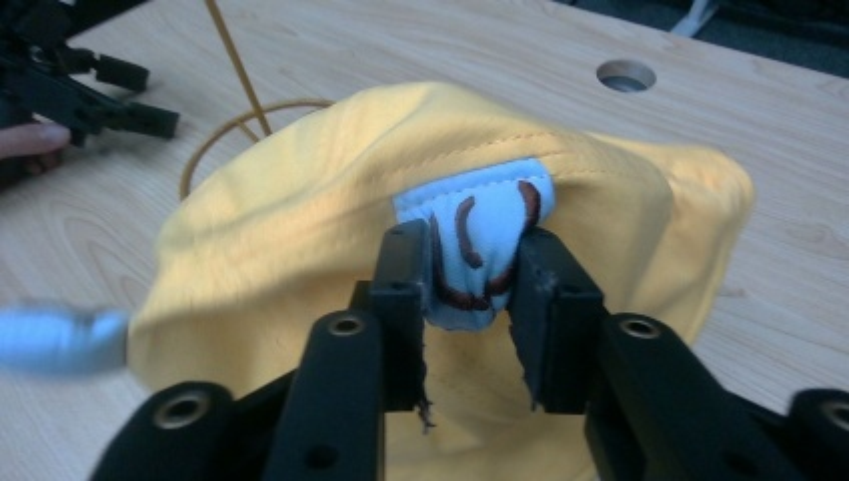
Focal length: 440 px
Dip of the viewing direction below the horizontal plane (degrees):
54°
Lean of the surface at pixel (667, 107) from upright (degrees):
90°
